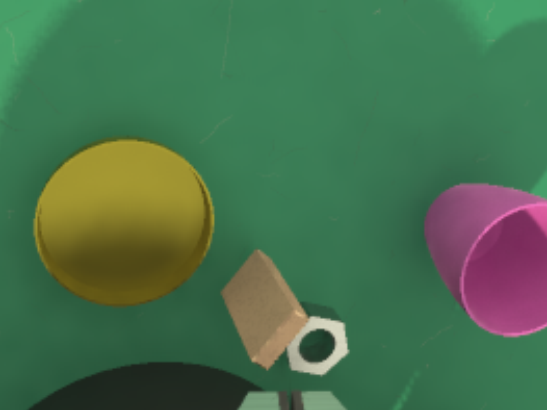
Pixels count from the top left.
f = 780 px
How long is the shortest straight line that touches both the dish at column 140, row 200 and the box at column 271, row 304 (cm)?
2.0
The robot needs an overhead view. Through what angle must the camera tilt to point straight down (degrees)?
26
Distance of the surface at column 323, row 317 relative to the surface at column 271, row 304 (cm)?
4.7
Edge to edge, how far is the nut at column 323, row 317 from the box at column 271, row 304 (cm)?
2.3
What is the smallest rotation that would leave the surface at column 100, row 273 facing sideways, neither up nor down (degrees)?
90
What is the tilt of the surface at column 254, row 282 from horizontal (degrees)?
90
